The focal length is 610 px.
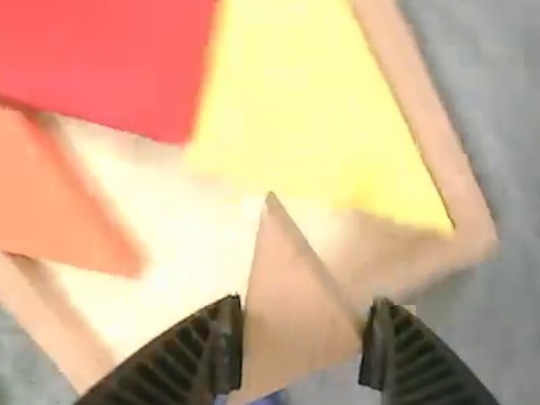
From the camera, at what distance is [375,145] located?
0.158 m

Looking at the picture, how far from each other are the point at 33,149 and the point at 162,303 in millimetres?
55

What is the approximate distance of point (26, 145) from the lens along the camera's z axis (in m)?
0.150

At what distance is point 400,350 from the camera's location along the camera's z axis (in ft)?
0.362

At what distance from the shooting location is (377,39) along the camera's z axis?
5.85 inches

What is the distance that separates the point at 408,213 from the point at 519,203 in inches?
1.40

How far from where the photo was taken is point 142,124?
0.149m

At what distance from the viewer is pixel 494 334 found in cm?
19.1

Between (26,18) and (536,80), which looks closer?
(26,18)

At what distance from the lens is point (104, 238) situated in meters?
0.160

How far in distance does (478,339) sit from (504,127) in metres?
0.068

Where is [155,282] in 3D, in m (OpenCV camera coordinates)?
(-0.032, 0.022, 0.171)

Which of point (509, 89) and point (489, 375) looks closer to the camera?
point (509, 89)

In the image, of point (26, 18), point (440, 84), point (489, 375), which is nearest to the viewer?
point (26, 18)

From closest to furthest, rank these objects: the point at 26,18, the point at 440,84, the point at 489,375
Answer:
the point at 26,18
the point at 440,84
the point at 489,375

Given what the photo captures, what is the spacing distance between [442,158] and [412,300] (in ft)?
0.153

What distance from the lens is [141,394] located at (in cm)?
9.9

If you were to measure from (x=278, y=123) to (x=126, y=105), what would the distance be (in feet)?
0.121

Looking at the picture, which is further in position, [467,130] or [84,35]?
[467,130]

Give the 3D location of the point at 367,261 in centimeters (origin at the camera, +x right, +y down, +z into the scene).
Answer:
(2.8, 1.7, 17.2)

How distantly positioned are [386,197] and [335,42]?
0.142ft

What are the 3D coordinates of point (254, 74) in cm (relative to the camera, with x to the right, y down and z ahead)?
(-0.4, -3.1, 14.8)

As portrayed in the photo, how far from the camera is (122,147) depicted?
15.7 centimetres
